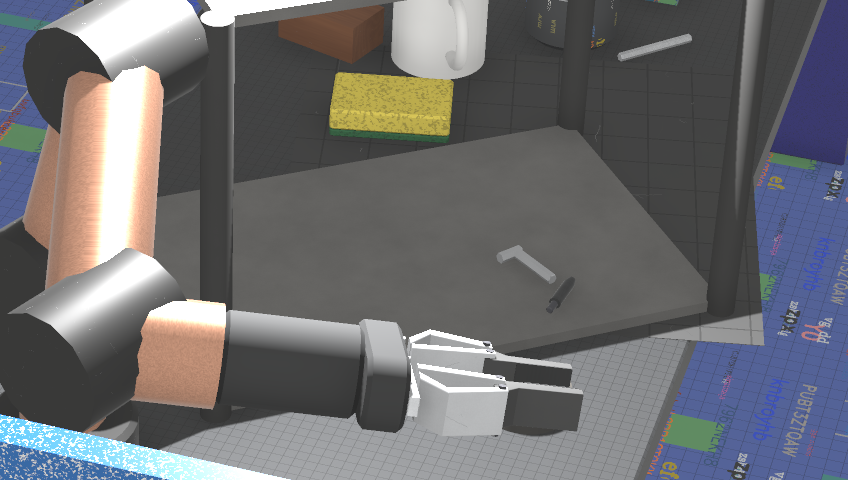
From the lens, the plug located at (561, 294) is about 6.8 ft away.
Relative to the camera, the sponge located at (391, 107) sits at a depth of 7.5 ft.
The distance between the lens and the spot at (481, 258) is 7.0 ft.
The distance from the sponge located at (391, 107) to the plug located at (561, 294) is 0.9 ft.
As far as I can tell, the spot at (434, 2) is 7.6 ft from the camera.
As the crow flies, the spot at (127, 414) to the mug located at (439, 37) is 1.9 ft.
